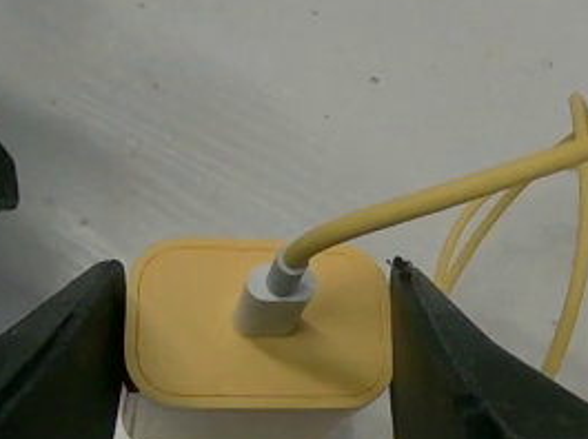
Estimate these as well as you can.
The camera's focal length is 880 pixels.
> How far off is the yellow charger block seen at (191,335) from whoever took this picture?
5.2 inches
> Does point (320,353) appear deeper in the image than point (21,58)?
No
> What distance separates point (194,205) from the camera?
11.2 inches
> depth check: point (387,331) vs point (160,211), which is farther
Point (160,211)
> So how far away from us is point (229,258) in this picture?
5.4 inches
> Is point (294,229) less than 6 inches out from the lens?
No
> How far is point (320,353) to the yellow charger block seen at (191,335)?
0.8 inches
